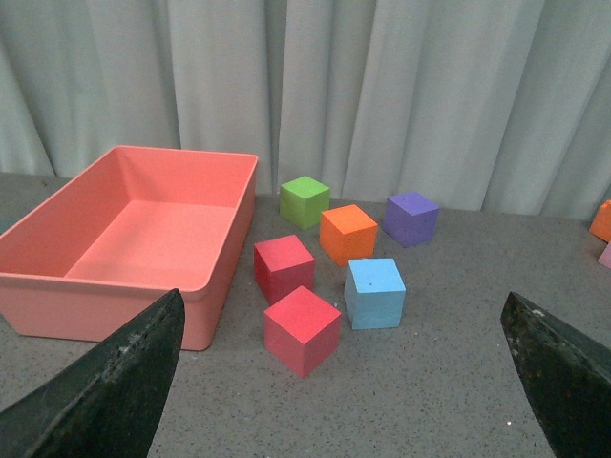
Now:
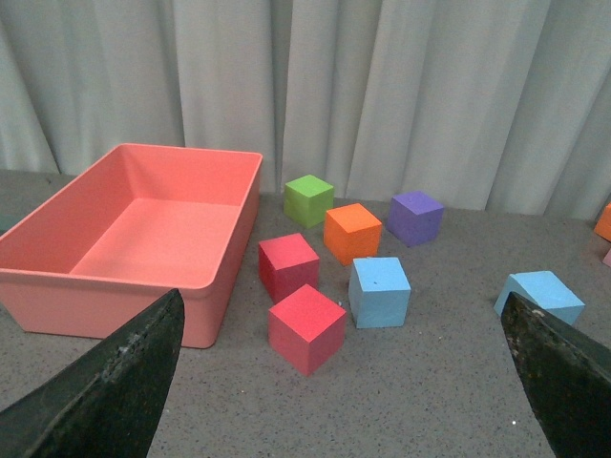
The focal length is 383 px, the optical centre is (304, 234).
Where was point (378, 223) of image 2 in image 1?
[374, 224]
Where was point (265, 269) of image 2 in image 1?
[261, 271]
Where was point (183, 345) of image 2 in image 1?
[181, 347]
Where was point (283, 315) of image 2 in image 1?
[278, 317]
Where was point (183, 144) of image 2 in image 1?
[179, 146]
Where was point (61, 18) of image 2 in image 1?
[55, 21]
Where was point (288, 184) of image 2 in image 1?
[284, 186]
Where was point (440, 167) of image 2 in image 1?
[436, 168]
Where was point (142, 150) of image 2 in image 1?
[138, 152]
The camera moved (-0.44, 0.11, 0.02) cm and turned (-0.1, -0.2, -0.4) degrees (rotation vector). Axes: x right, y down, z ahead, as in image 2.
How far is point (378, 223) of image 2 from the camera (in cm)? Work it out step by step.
Same point in image 1: (374, 224)
Lens distortion: small
Without the rotation = (374, 224) rotated by (0.1, 0.2, 0.4) degrees = (375, 224)
Shift in x = 375 − 378 = -3 px, too small to triangulate
Estimated depth ≈ 54.7 cm
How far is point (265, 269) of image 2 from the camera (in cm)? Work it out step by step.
Same point in image 1: (261, 271)
Lens distortion: small
Without the rotation = (261, 271) rotated by (0.1, 0.2, 0.4) degrees = (262, 270)
Shift in x = 262 − 265 = -3 px, too small to triangulate
Estimated depth ≈ 48.8 cm
